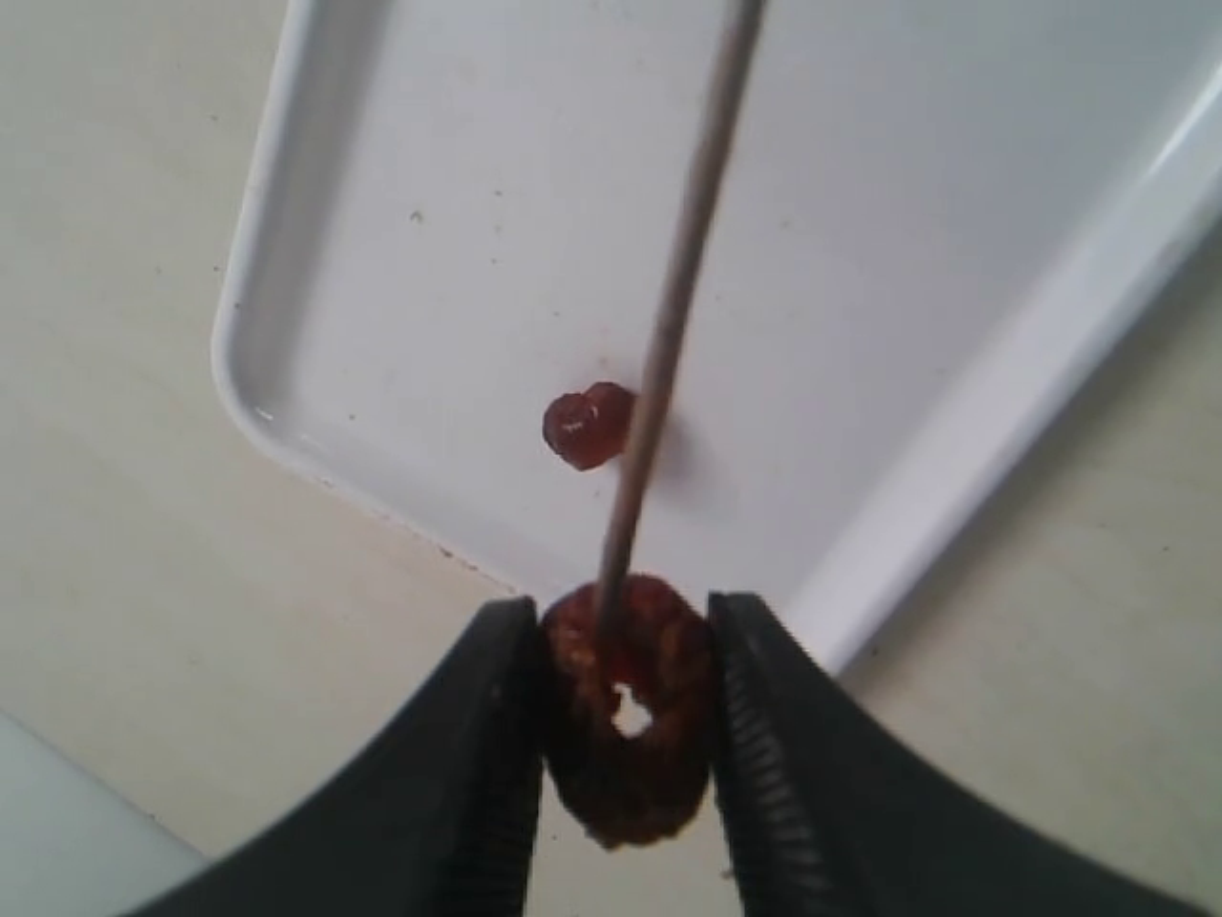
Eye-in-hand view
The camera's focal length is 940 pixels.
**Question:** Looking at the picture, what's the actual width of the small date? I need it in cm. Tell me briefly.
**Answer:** Somewhere near 2.1 cm.

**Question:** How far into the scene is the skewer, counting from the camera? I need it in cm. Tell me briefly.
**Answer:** Looks like 22.0 cm.

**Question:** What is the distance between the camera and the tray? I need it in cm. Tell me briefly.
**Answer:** Around 20.4 cm.

